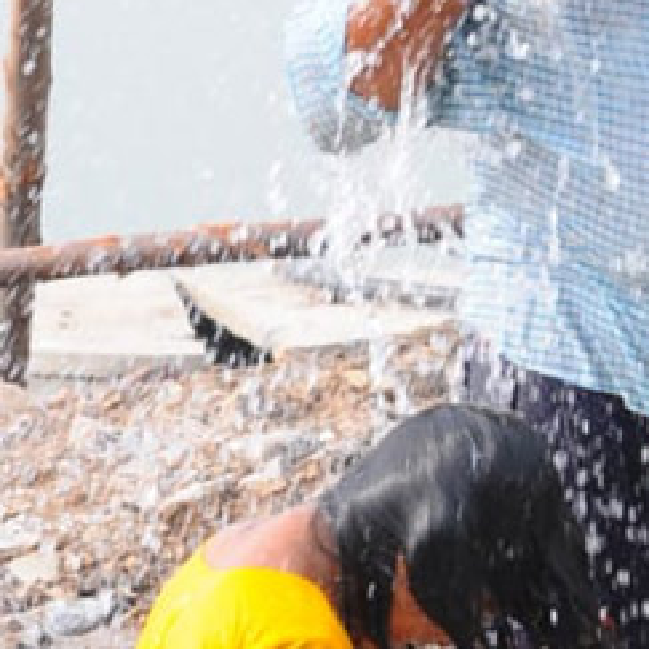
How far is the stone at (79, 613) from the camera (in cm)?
777.3
